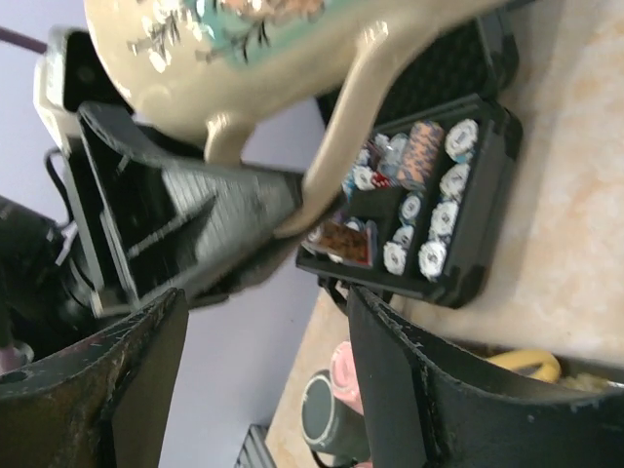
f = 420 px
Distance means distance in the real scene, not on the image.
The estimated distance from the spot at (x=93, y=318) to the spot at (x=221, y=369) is 53.6 centimeters.
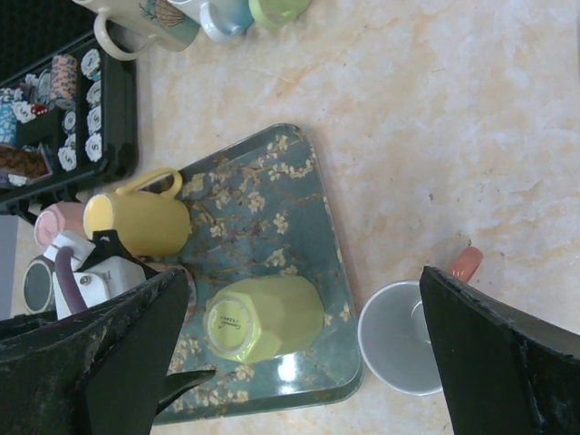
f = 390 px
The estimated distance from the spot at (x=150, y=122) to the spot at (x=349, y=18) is 32.0 centimeters.
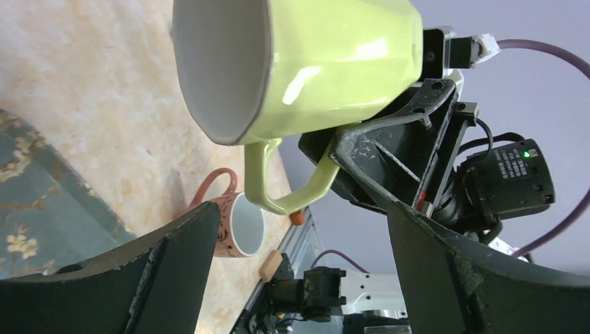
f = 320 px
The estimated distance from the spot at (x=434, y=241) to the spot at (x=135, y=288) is 8.3 centimeters.
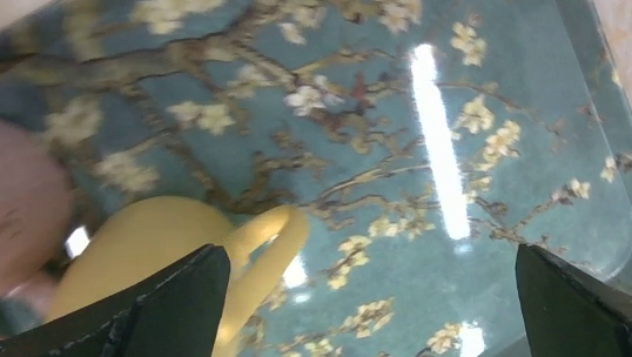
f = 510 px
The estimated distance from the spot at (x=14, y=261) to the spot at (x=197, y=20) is 13.2 centimeters.
